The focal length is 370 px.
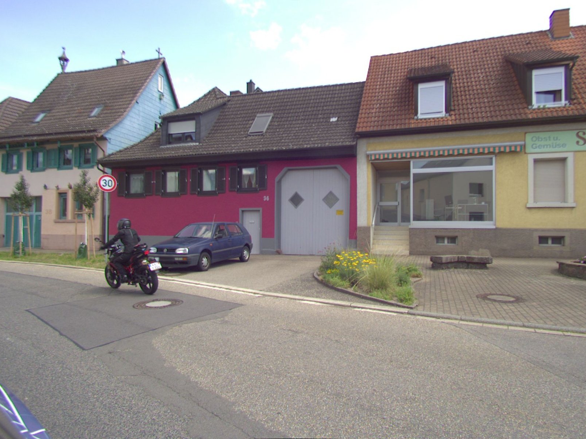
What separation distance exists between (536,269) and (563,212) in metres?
3.81

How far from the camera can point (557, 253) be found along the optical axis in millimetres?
12265

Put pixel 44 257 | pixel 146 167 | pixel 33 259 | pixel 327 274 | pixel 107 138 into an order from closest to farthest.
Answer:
pixel 327 274
pixel 33 259
pixel 44 257
pixel 146 167
pixel 107 138

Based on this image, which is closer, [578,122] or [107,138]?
[578,122]

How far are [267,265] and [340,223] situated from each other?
4.24 meters

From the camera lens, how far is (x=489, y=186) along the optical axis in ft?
53.2

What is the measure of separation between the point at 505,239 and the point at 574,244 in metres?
2.06

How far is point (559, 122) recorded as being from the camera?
12.3 meters

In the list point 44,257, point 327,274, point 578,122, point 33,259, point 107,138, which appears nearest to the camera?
point 327,274

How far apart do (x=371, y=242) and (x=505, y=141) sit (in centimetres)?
594

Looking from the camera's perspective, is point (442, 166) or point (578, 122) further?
point (442, 166)

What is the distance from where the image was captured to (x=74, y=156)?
20186 mm

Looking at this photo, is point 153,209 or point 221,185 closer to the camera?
point 221,185

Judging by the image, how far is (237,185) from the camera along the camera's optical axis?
16502 millimetres

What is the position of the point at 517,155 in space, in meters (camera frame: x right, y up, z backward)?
(7.94, 2.21, -12.80)

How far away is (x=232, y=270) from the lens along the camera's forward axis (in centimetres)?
1083

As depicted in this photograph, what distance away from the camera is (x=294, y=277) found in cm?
943

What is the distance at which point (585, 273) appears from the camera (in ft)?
27.5

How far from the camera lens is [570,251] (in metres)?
12.2

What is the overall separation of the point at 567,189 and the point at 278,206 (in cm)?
1069

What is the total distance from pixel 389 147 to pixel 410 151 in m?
0.87

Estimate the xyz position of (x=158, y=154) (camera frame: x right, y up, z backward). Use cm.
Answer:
(-636, 297, -1738)

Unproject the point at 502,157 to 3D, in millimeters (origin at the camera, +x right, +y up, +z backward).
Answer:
(7495, 2144, -12952)
